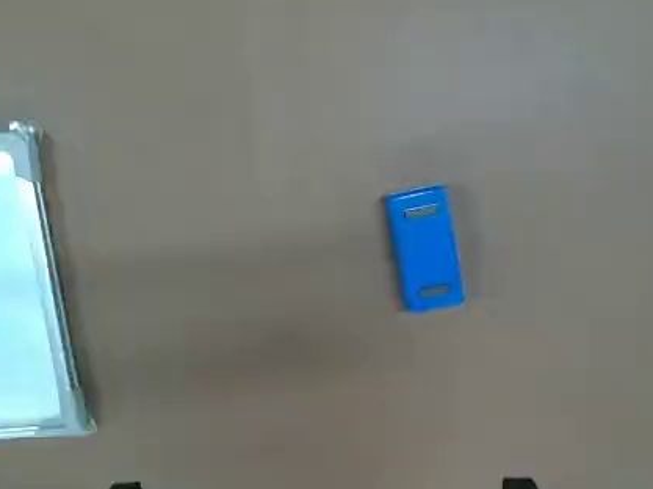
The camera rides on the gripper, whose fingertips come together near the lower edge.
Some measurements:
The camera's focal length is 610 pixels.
Compute the displacement from the fingertips to the chunky bright-blue rectangular eraser in the end-effector frame.
Answer: 2.3 inches to the right, then 2.0 inches up, then 15.2 inches forward
